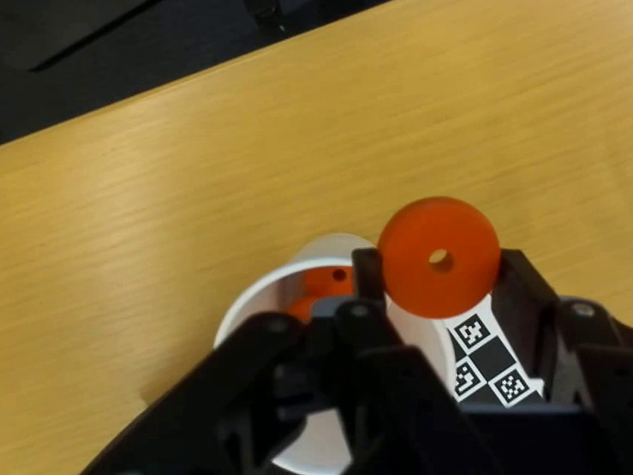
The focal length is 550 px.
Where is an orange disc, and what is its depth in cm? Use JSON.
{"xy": [438, 244], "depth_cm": 16.1}
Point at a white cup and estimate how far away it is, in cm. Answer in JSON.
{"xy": [316, 446], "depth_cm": 21.7}
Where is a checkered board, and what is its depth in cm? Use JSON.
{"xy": [495, 382], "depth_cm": 30.7}
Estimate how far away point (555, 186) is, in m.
0.293
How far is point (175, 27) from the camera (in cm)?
126.2
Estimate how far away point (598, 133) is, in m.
0.287
